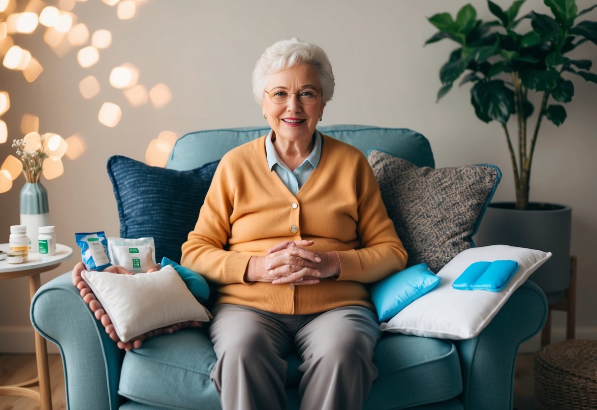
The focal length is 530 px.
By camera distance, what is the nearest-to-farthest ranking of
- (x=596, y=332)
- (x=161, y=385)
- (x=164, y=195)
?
1. (x=161, y=385)
2. (x=164, y=195)
3. (x=596, y=332)

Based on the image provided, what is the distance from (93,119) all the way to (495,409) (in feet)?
6.77

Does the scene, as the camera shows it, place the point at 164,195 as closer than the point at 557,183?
Yes

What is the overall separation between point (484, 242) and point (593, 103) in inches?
32.3

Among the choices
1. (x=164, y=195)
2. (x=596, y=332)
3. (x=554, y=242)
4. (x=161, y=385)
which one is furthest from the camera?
(x=596, y=332)

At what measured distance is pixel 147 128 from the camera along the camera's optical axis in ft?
8.17

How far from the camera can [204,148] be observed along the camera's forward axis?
2.02m

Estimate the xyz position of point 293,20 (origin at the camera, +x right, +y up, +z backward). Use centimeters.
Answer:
(-2, 85, -243)

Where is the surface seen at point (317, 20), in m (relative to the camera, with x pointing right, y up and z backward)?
(0.09, 0.84, -2.42)

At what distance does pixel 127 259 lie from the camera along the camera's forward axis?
1.55 metres

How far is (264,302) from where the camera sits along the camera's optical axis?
1.50 meters

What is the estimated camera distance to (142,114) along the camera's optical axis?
2480mm

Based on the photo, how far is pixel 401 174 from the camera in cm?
185

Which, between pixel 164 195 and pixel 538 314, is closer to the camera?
pixel 538 314

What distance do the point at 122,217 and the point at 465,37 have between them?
5.17 ft

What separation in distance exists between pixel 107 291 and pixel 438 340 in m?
0.87

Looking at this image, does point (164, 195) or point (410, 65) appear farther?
point (410, 65)

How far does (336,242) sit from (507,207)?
1.13 m

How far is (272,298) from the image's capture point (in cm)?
150

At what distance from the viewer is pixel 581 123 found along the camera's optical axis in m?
2.46

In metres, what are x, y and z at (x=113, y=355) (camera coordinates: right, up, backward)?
(-0.47, -0.38, -1.33)

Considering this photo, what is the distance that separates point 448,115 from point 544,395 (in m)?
1.27

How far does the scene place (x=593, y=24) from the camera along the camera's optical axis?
211cm
